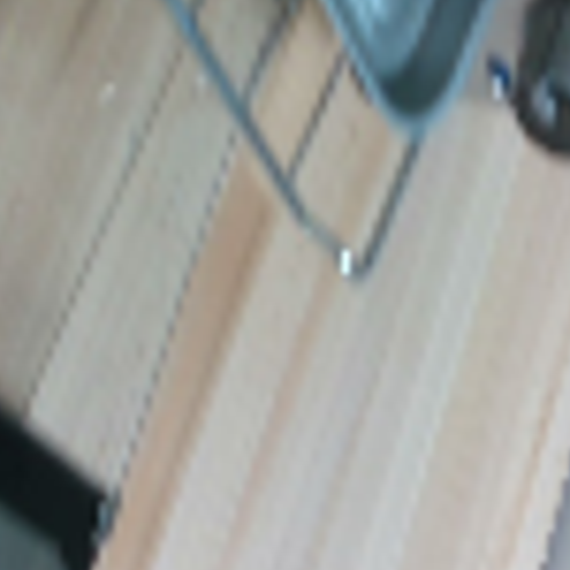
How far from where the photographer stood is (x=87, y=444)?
324 mm

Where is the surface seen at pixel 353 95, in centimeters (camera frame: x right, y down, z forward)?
(2.9, -6.1, 40.0)

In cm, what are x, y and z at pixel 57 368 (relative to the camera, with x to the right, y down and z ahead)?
(-7.4, 2.0, 30.9)

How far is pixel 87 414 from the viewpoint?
32.1 cm

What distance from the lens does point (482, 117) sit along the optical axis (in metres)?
0.48

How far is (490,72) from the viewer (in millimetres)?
329

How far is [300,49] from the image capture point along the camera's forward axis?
0.37 meters

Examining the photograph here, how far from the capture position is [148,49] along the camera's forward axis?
1.034ft

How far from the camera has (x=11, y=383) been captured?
29.7 centimetres

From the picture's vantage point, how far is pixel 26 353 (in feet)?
0.98

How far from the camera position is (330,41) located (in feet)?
1.26
